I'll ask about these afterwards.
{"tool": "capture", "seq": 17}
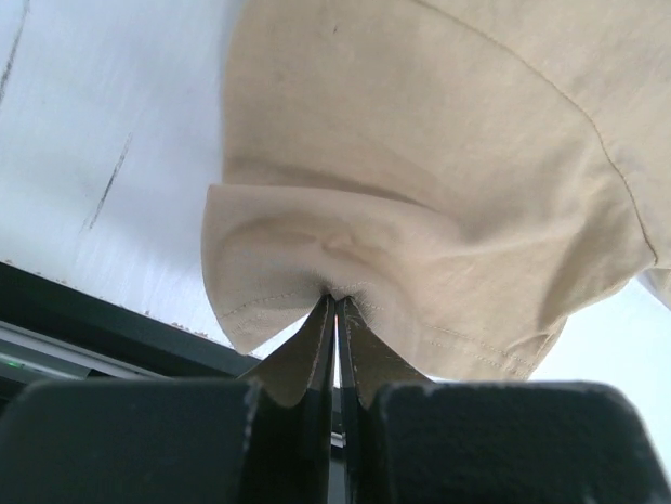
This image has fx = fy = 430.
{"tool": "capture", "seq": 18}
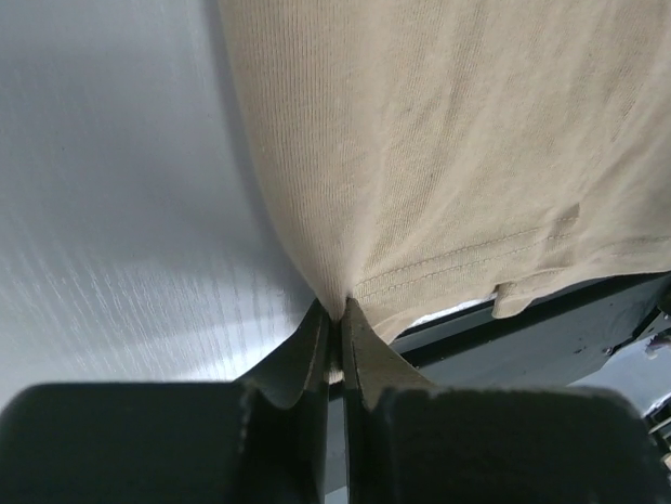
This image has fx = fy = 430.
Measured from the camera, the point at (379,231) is 131 mm away.
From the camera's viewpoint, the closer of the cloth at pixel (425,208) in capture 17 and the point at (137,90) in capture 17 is the point at (137,90) in capture 17.
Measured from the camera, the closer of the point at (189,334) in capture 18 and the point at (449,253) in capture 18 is the point at (189,334) in capture 18.
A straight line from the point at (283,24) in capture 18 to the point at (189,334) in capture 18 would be 95 mm long.
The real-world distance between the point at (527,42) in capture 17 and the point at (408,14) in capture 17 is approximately 47 mm.
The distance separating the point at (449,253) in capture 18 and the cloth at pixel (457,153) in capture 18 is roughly 43 mm.
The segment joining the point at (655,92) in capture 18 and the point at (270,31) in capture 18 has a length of 130 mm.
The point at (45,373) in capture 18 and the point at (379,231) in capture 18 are 105 mm apart.
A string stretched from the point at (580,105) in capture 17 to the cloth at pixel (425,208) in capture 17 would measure 74 mm.
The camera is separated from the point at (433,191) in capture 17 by 176 mm.
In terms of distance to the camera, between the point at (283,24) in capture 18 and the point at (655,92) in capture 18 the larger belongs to the point at (655,92) in capture 18.
